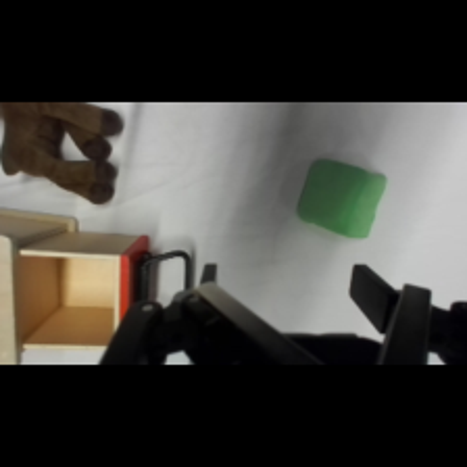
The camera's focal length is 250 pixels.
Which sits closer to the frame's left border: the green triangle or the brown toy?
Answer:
the brown toy
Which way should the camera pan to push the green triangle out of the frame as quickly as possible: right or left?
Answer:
left
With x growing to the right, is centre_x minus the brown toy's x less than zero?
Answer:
no
